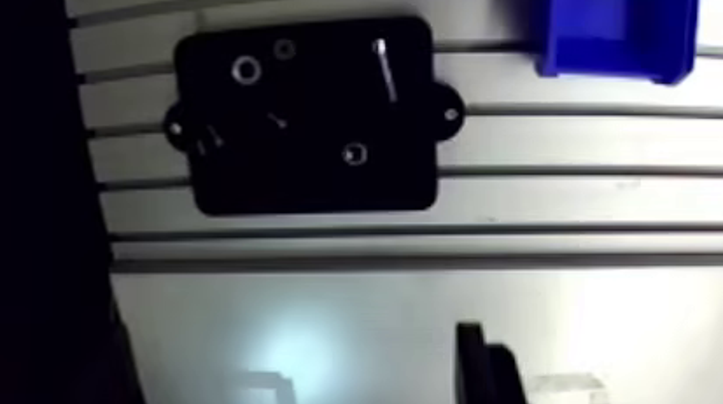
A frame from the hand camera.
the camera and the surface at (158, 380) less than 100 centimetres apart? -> Yes.
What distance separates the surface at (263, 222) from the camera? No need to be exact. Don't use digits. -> Fifty-seven centimetres.
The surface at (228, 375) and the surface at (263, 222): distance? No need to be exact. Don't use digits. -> Sixteen centimetres.
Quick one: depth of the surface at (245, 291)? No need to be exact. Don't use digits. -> Fifty-eight centimetres.
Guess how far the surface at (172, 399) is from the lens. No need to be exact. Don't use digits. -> Sixty-five centimetres.
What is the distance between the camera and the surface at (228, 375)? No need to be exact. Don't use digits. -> Sixty-two centimetres.
